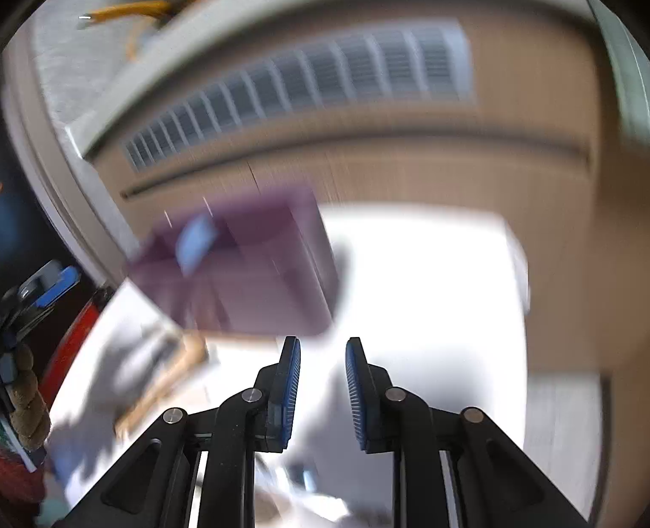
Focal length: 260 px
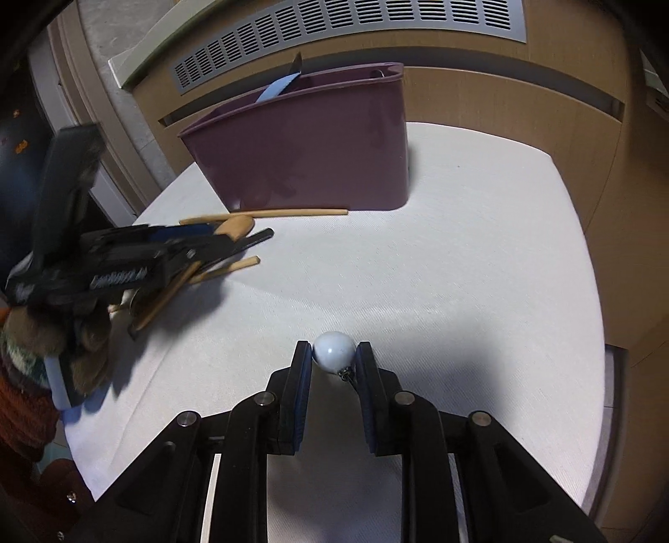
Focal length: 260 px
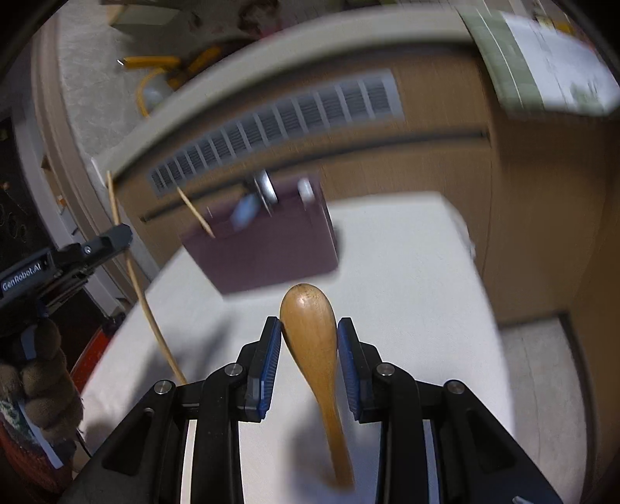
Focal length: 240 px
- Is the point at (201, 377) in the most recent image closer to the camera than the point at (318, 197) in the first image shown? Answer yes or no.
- yes
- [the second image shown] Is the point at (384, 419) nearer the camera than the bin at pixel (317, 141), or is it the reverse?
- the point at (384, 419)
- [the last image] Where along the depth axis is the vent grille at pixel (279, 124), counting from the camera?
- 14.3 inches
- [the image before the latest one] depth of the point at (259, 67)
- 11.1 inches
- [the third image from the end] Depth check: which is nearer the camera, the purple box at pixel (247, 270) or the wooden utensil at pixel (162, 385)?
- the purple box
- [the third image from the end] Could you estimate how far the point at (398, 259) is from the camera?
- 10.1 inches
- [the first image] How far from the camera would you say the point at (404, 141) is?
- 10.0 inches
